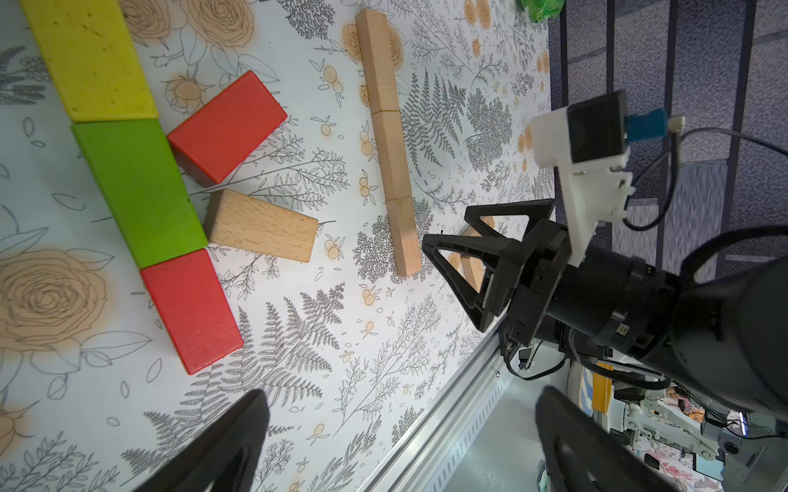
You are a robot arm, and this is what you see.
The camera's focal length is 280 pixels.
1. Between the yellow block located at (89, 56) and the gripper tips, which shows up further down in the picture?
The gripper tips
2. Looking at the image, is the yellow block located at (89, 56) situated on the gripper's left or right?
Left
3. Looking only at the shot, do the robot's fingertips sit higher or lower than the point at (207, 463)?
Higher
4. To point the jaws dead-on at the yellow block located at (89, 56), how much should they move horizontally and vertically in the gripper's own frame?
Left by 0.127 m, up by 0.101 m
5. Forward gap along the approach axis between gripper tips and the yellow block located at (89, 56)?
0.072 m
